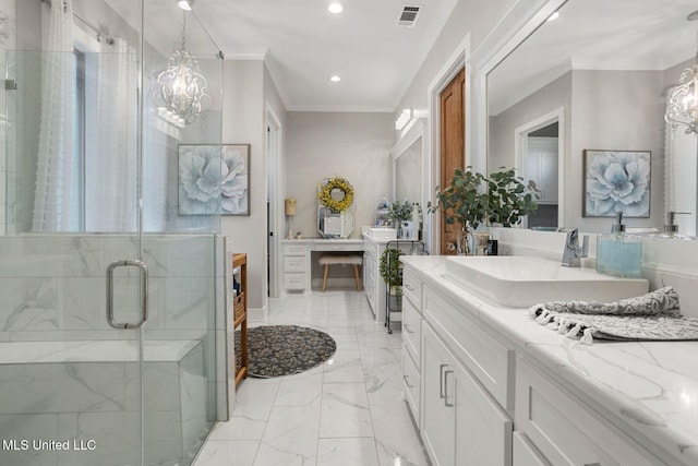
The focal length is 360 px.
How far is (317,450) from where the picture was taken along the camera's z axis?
175 centimetres

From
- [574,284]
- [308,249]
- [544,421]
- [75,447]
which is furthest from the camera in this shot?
[308,249]

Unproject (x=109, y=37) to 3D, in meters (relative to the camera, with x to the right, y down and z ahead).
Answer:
(-1.19, -0.97, 1.76)

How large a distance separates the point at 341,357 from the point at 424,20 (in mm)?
2979

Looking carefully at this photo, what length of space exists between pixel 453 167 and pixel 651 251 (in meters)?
1.96

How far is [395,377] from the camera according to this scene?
2549 mm

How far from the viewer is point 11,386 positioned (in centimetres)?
143

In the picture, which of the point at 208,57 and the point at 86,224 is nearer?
the point at 86,224

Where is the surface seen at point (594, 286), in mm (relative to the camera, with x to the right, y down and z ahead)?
(672, 146, 970)

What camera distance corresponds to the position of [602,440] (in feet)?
1.77

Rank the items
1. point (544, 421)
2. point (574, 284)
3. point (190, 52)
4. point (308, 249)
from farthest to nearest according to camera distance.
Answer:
point (308, 249)
point (190, 52)
point (574, 284)
point (544, 421)

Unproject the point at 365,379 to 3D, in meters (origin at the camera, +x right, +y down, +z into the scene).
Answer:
(0.12, 1.03, 2.51)

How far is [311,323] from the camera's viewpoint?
3783 millimetres

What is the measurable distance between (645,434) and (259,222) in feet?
12.1

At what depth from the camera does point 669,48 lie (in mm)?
984

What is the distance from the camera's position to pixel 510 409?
835 mm

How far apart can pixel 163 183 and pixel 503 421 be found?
5.57ft

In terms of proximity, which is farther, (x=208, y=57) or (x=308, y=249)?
(x=308, y=249)

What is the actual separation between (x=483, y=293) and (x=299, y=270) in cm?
421

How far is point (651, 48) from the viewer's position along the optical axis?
1.04 m

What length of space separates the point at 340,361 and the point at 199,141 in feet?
6.24

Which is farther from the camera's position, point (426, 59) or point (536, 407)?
point (426, 59)

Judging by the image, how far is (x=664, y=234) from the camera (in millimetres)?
1002
